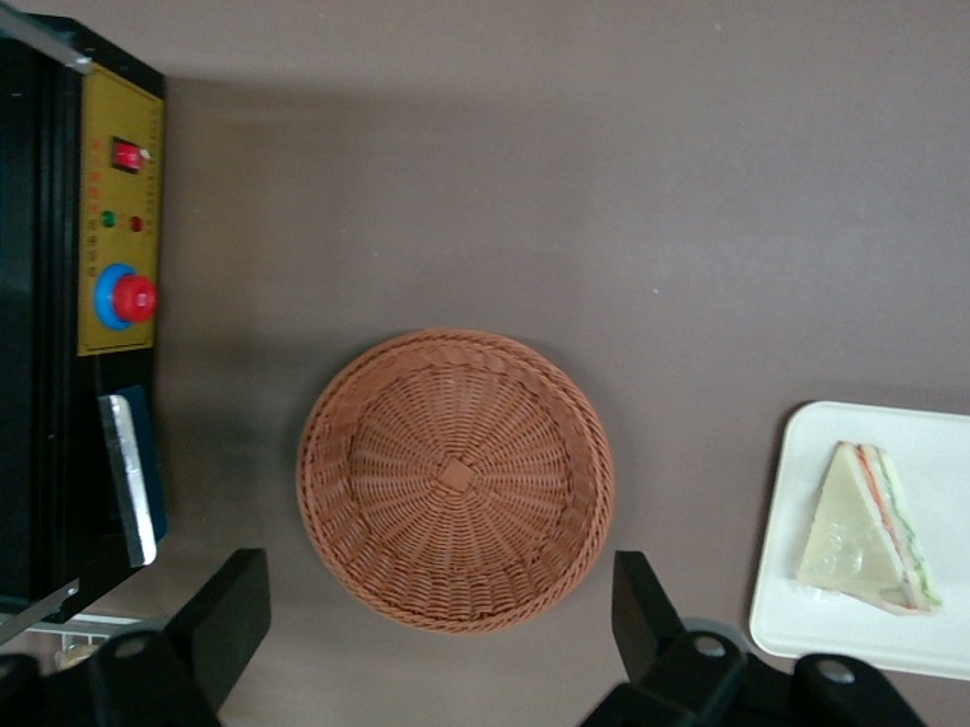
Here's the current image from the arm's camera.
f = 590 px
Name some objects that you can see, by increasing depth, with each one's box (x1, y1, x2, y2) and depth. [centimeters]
- white rectangular tray: [750, 401, 970, 679]; 55.5 cm
- wrapped sandwich: [797, 442, 941, 613]; 56.7 cm
- round wicker basket: [297, 329, 614, 633]; 57.7 cm

